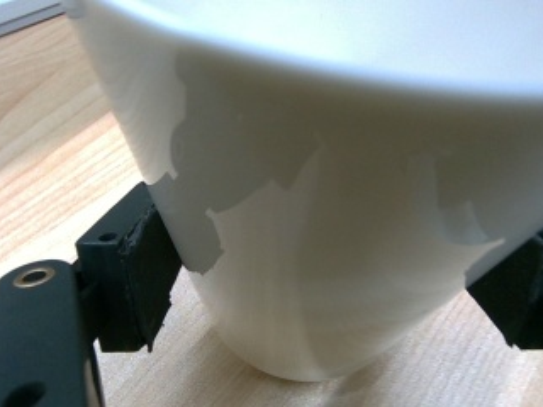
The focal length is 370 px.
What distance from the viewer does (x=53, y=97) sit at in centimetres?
18.0

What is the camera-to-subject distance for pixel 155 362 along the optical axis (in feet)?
0.372

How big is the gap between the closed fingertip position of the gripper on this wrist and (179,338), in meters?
0.061

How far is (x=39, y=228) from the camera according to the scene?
13.9 centimetres

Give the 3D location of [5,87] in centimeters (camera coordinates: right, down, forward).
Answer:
(-12.8, -5.6, 18.4)

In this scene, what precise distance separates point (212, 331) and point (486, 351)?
0.291 feet

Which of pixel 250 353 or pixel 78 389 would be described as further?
pixel 250 353

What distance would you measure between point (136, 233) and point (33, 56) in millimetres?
178

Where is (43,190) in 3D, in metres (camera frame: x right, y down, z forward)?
(-0.090, -0.005, 0.149)

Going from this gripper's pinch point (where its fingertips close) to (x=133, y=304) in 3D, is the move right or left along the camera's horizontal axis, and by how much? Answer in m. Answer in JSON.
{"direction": "left", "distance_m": 0.043}

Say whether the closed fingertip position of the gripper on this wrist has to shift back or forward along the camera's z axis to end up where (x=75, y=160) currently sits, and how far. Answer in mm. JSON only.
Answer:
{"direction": "forward", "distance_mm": 48}

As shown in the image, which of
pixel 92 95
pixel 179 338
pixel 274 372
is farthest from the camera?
pixel 92 95

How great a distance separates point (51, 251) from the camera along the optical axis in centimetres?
13.3

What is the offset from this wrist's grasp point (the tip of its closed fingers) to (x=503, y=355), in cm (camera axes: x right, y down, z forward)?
(5.9, 4.7, 0.4)

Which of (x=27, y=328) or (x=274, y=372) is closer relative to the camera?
(x=27, y=328)

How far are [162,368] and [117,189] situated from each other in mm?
73

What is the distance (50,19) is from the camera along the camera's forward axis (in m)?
0.219

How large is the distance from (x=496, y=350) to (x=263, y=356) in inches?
3.18

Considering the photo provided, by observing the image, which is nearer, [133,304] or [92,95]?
[133,304]

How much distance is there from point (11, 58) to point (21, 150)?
70 mm

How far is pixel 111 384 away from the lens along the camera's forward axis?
0.110m

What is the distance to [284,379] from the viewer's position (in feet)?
0.361

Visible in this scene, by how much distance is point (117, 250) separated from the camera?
70mm

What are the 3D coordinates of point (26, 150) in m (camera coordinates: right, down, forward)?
(-0.104, -0.023, 0.161)

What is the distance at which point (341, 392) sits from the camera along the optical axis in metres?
0.108

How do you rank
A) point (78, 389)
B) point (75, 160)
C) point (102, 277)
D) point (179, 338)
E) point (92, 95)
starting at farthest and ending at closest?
point (92, 95)
point (75, 160)
point (179, 338)
point (102, 277)
point (78, 389)
